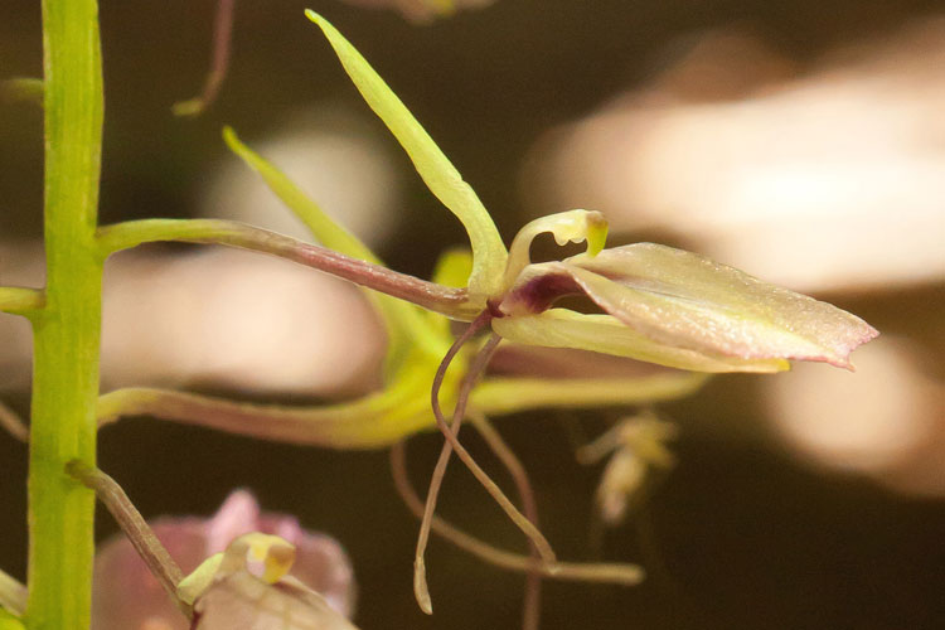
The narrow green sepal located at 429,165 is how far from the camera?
About 4.4 cm
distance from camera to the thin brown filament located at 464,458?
About 4.3 cm
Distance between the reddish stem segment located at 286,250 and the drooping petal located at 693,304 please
About 1.2 cm
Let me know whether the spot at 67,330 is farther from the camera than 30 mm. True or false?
True
